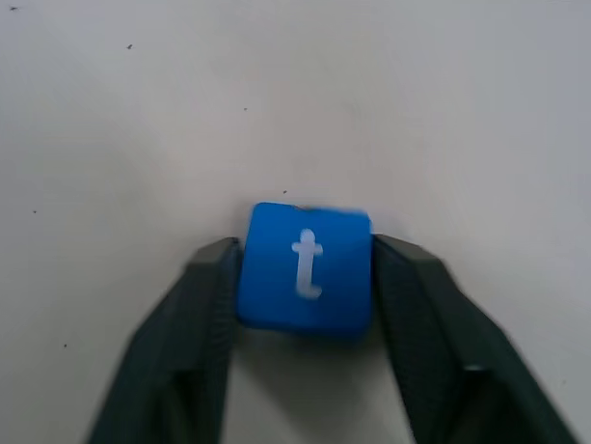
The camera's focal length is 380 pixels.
The depth offset of the spot at 375,330 relative to the spot at 443,316 is 1.4 in.
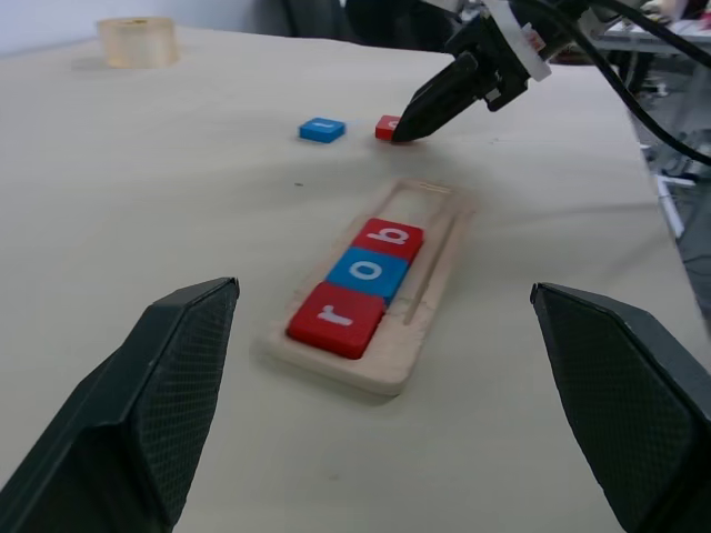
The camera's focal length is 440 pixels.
The depth offset of the spot at 279,347 relative to the spot at 557,362 is 2.5 in.
